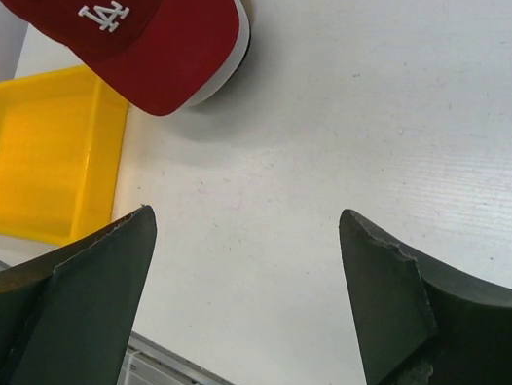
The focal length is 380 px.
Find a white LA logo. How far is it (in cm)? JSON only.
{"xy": [104, 16], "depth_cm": 32.5}
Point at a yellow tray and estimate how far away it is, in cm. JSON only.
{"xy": [40, 150], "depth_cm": 64.9}
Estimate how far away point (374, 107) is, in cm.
37.7
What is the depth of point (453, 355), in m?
0.06
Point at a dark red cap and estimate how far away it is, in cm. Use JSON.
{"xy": [146, 9], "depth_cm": 33.5}
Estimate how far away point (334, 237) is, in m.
0.38
